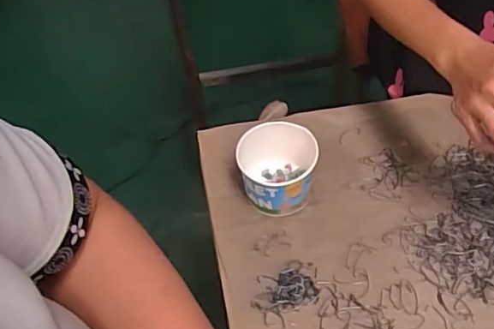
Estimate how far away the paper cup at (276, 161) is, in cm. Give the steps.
Endpoints: (276, 120), (276, 215)
Actual size ≈ 11.3 cm
Apparent size = 215 - 120 = 95 px
Focal length ≈ 520 px
Depth = focal length × actual size / apparent size = 520 × 11.3 / 95 = 61.9 cm
